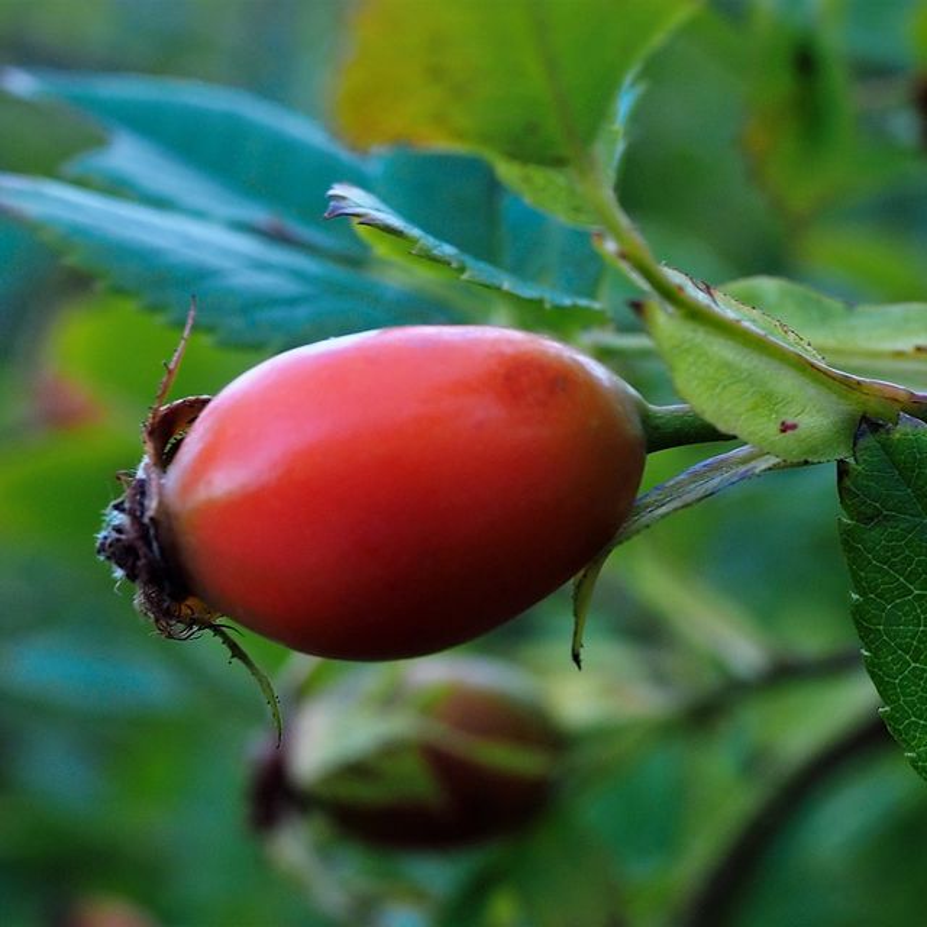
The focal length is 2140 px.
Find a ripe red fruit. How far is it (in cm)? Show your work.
Position in the image: (391, 487)
Edge pixels: (100, 548), (639, 439)
Size in pixels = sqrt((639 - 100)^2 + (548 - 439)^2) = 550 px
True size ≈ 2.1 cm
Depth = focal length * true size / size in pixels = 2140 * 2.1 / 550 = 8.2 cm
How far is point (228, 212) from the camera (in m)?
0.116
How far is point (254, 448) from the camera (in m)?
0.081
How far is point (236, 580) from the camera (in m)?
0.081
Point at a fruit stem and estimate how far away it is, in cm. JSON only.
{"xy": [675, 428], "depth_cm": 8.5}
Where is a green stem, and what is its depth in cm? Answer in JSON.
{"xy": [627, 241], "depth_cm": 8.2}
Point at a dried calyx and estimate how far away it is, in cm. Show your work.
Position in the image: (144, 529)
Edge pixels: (161, 633), (170, 367)
Size in pixels = sqrt((170 - 161)^2 + (633 - 367)^2) = 266 px
True size ≈ 1.1 cm
Depth = focal length * true size / size in pixels = 2140 * 1.1 / 266 = 8.8 cm
